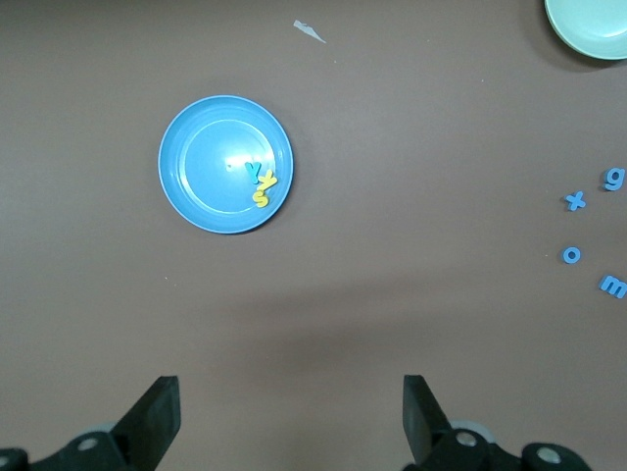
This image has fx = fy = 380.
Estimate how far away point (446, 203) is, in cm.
56.9
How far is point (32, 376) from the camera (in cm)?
62.4
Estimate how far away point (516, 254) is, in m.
0.57
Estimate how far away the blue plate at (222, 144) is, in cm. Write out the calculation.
True size ≈ 19.9 cm
Edges: (225, 95), (225, 233)
Apparent size = 233 - 95 = 138 px
Distance = focal length · true size / apparent size = 380 · 19.9 / 138 = 54.8 cm
